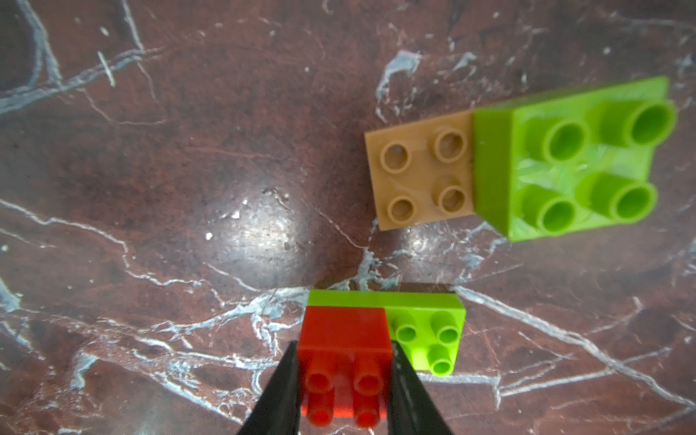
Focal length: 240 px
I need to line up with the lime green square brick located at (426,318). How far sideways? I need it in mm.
right by 33 millimeters
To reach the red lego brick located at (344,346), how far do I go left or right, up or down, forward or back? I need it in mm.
right by 0 millimeters, then up by 15 millimeters, then back by 8 millimeters
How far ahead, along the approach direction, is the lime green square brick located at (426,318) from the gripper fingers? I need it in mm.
~7 millimeters
